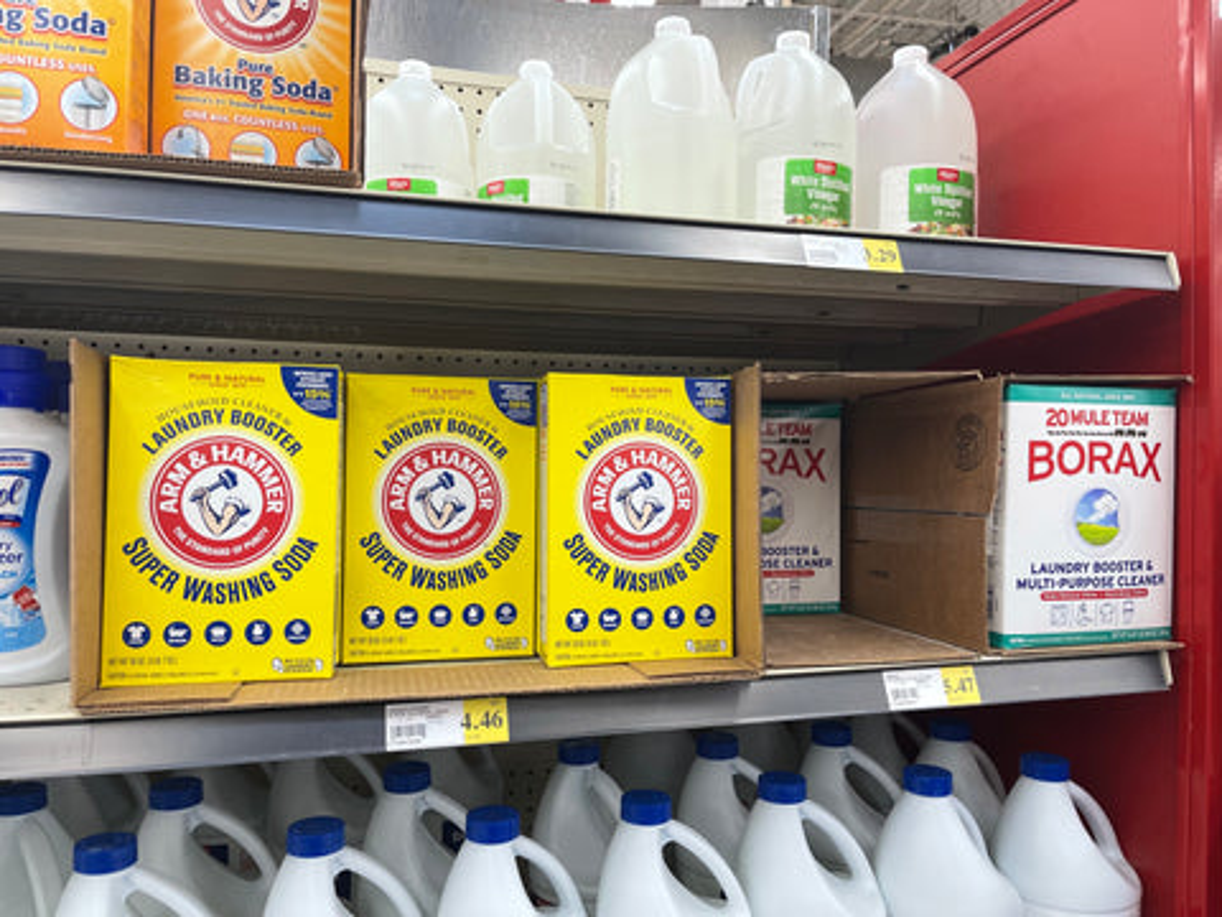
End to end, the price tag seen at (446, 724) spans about 9.5 centimeters.
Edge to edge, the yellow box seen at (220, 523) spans 18.6 centimeters.
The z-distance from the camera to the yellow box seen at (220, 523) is 99.1 centimeters.
